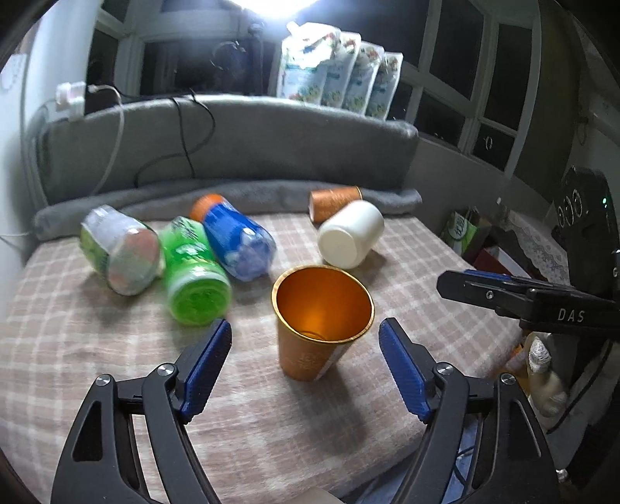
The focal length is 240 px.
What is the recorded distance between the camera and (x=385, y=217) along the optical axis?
0.494 m

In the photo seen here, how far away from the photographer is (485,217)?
2.725ft

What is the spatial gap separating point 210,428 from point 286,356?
8.7cm

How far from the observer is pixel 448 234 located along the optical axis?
2.364 feet

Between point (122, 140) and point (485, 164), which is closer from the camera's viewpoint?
point (122, 140)

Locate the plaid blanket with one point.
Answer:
(77, 349)

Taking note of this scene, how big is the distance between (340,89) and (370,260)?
0.416 metres

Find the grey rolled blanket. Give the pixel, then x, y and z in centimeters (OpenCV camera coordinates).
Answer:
(252, 197), at (-9.7, -9.1, 38.7)

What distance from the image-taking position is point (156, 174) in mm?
331

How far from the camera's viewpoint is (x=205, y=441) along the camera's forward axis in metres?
0.124

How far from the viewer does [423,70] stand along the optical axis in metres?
1.047

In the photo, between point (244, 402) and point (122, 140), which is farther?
point (122, 140)

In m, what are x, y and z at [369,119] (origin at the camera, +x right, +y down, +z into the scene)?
(0.125, -0.276, 0.431)

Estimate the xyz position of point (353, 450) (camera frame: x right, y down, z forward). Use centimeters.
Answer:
(3.5, 15.7, 13.8)

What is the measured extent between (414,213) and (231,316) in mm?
588

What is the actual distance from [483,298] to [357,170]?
42.5cm

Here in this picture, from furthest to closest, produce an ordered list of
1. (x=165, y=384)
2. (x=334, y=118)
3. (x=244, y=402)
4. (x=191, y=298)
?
1. (x=334, y=118)
2. (x=191, y=298)
3. (x=244, y=402)
4. (x=165, y=384)

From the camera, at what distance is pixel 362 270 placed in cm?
33.6

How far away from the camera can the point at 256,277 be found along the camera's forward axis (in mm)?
275
